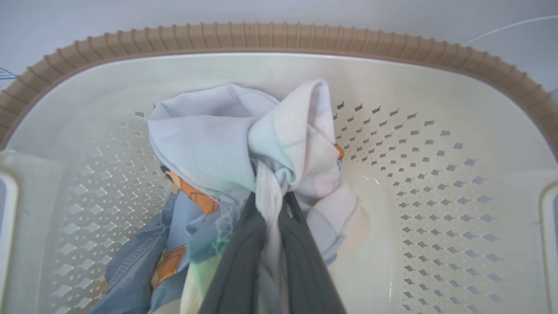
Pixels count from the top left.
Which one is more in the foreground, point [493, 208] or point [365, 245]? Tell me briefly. Point [493, 208] is nearer the lens.
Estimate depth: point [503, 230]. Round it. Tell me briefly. That's 0.12 m.
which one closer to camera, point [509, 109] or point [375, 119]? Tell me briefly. point [509, 109]
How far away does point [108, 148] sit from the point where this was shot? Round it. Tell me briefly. Estimated at 0.14 m.
